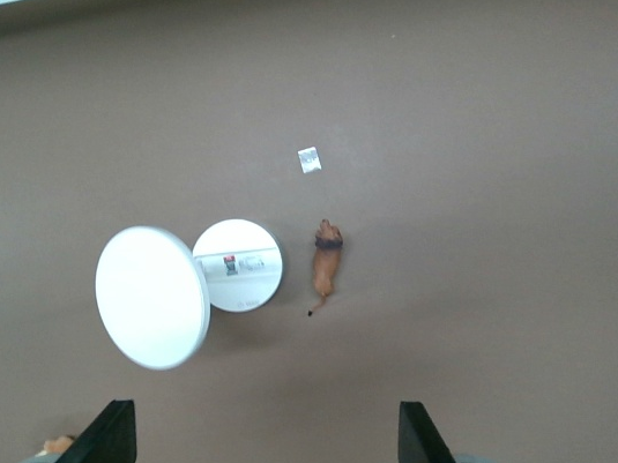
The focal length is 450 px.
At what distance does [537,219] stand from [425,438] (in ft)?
1.751

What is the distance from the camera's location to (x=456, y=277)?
1.925ft

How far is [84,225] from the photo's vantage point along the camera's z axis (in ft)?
1.972

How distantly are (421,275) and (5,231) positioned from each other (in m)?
0.571

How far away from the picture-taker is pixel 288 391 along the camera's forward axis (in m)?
0.595

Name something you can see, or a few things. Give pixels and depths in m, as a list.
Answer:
- stand (239, 263): 0.571 m
- lion statue (328, 263): 0.546 m

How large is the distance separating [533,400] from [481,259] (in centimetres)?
19.8

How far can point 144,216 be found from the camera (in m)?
0.599

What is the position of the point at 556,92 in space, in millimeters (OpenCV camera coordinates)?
(315, -177, 580)

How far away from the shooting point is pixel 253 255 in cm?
56.9

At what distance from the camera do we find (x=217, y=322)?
0.598m

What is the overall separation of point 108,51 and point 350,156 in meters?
0.355

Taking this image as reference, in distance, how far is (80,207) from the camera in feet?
1.972

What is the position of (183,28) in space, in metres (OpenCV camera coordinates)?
(-0.167, -0.270, 0.593)

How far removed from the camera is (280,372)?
596mm
